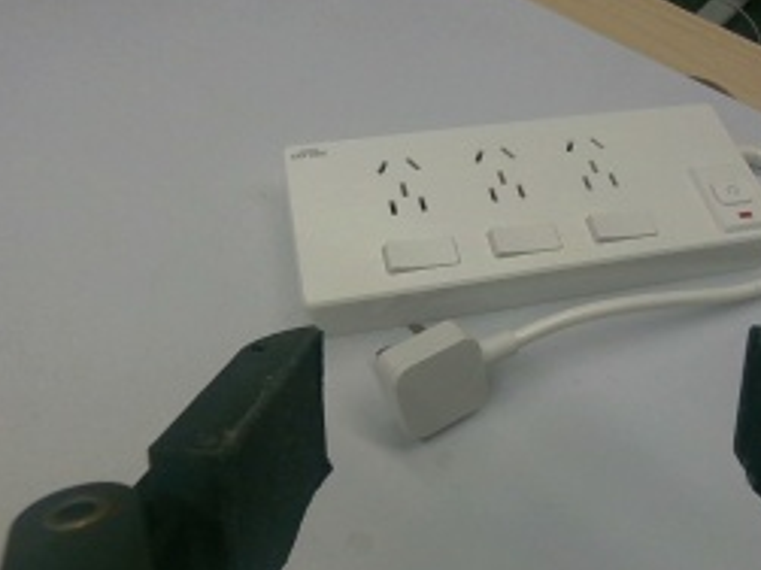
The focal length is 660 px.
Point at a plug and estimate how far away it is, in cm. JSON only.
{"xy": [432, 368], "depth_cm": 23.3}
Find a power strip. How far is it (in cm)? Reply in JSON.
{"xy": [465, 219], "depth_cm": 27.9}
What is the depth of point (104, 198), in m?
0.30
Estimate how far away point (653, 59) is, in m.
0.38
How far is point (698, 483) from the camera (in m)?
0.26
